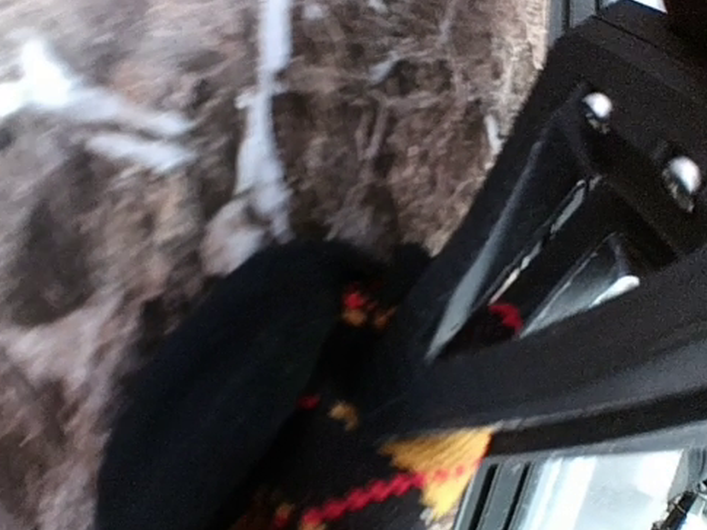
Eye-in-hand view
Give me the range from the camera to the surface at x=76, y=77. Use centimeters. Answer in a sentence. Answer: It's about 6.4cm away.
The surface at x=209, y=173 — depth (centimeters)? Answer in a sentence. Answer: The depth is 8.1cm.
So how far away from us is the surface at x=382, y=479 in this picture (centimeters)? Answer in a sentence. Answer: It's roughly 7.1cm from the lens.
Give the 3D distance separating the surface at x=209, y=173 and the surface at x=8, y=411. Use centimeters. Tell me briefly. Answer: approx 5.2cm
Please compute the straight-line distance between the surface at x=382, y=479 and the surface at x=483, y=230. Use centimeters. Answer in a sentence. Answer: They're about 4.2cm apart.
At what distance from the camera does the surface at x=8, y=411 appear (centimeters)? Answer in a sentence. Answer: I'd estimate 6.2cm.
